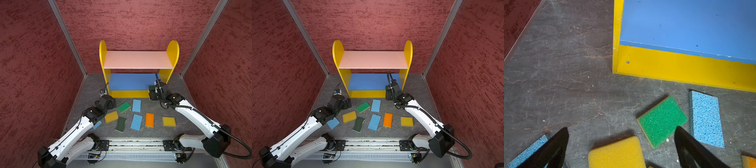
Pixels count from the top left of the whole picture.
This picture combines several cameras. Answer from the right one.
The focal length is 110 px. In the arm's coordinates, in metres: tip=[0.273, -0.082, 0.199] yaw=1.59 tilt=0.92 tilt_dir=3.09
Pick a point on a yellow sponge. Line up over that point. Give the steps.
Yellow sponge: at (616, 153)
Going straight down, the gripper lands at: (613, 130)
Error right in the image ≈ 0.006 m
Error up in the image ≈ -0.041 m
Image right, in the arm's axes = (cos(yaw), sin(yaw)) = (cos(1.59), sin(1.59)) = (-0.019, 1.000)
Image up, in the arm's axes = (-sin(yaw), cos(yaw)) = (-1.000, -0.019)
Move = error right × image right + error up × image up = 0.006 × (-0.019, 1.000) + (-0.041) × (-1.000, -0.019) = (0.041, 0.007) m
Target = tip + move = (0.273, -0.082) + (0.041, 0.007) = (0.314, -0.075) m
Length of the move = √(0.041² + 0.007²) = 0.042 m
Lined up before the move (within 0.02 m)? 0.042 ≥ 0.02, so no
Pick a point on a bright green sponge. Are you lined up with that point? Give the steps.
Bright green sponge: at (661, 120)
Going straight down, the gripper lands at: (613, 130)
Error right in the image ≈ 0.117 m
Error up in the image ≈ 0.018 m
Image right, in the arm's axes = (cos(yaw), sin(yaw)) = (cos(1.59), sin(1.59)) = (-0.019, 1.000)
Image up, in the arm's axes = (-sin(yaw), cos(yaw)) = (-1.000, -0.019)
Move = error right × image right + error up × image up = 0.117 × (-0.019, 1.000) + 0.018 × (-1.000, -0.019) = (-0.020, 0.117) m
Target = tip + move = (0.273, -0.082) + (-0.020, 0.117) = (0.253, 0.035) m
Length of the move = √((-0.020)² + 0.117²) = 0.119 m
Lined up (within 0.02 m)? 0.119 ≥ 0.02, so no
